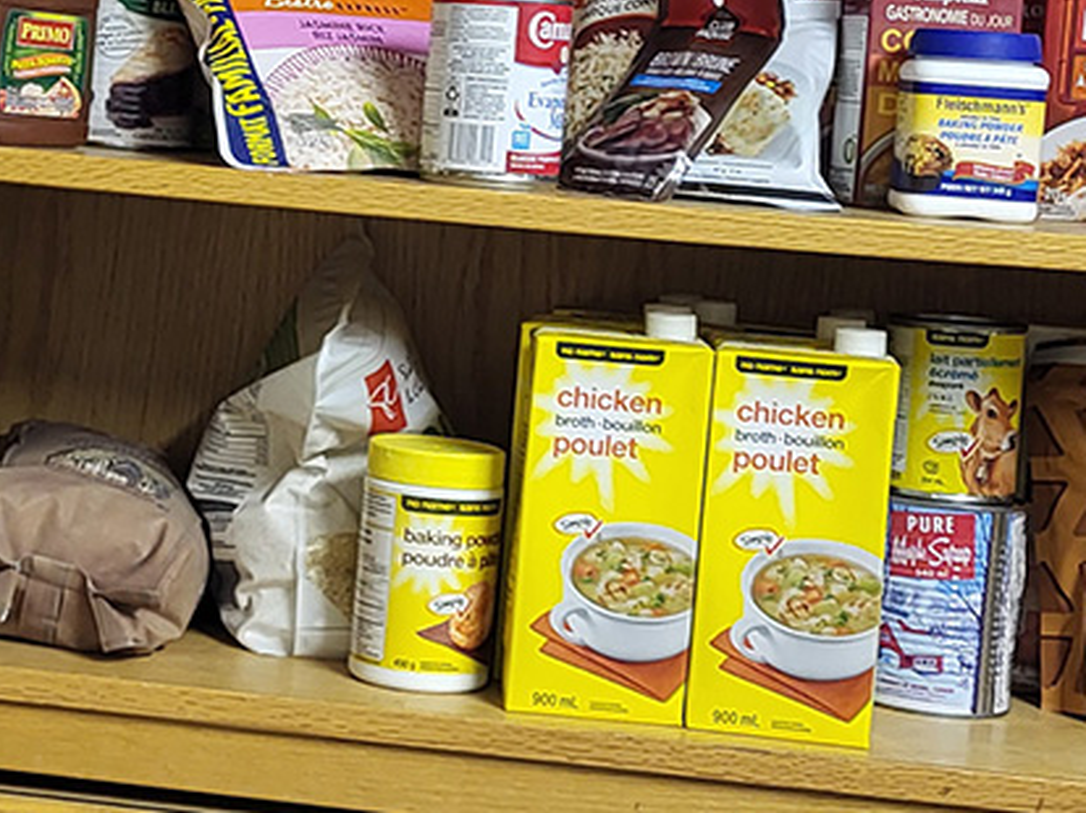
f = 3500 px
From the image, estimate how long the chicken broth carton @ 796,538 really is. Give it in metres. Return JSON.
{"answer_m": 0.19}

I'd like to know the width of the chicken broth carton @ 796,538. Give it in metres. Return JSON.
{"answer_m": 0.09}

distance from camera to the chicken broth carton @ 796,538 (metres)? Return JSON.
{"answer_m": 1.70}

